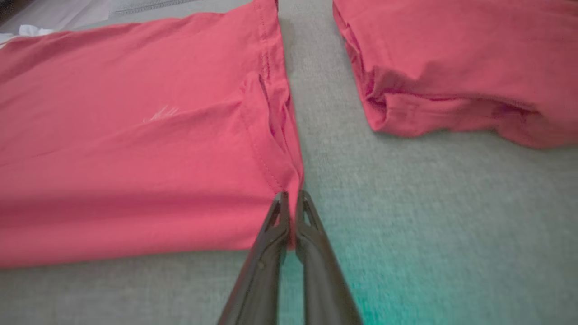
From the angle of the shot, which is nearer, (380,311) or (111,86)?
(380,311)

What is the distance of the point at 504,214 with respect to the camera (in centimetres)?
10.7

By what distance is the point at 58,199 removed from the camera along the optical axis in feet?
0.386

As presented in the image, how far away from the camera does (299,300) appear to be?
0.316ft

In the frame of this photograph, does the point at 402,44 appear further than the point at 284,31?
No

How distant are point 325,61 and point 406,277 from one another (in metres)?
0.152

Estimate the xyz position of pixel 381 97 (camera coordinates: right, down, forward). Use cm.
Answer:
(5.4, -4.9, 12.9)

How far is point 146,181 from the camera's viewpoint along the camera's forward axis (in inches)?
4.65

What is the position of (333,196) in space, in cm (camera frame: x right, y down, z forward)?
(2.3, 0.8, 11.5)

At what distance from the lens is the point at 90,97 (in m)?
0.164

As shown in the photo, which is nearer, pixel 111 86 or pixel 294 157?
pixel 294 157

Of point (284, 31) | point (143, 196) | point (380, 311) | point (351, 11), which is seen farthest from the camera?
point (284, 31)

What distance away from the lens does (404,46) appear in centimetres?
12.6

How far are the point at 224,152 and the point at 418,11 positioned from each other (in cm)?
14.6

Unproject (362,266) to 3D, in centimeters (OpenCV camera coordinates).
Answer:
(3.3, 3.9, 10.1)

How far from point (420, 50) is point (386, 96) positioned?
0.033 m

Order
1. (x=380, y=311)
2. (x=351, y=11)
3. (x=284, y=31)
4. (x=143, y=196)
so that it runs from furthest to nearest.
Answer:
(x=284, y=31) → (x=351, y=11) → (x=143, y=196) → (x=380, y=311)

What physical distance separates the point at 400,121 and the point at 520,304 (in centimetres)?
10.0

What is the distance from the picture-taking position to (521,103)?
0.348 ft

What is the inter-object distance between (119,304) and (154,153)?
0.257 ft

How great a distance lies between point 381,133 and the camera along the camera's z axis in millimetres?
131

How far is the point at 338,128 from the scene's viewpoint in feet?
0.442

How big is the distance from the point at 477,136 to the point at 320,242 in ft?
0.400
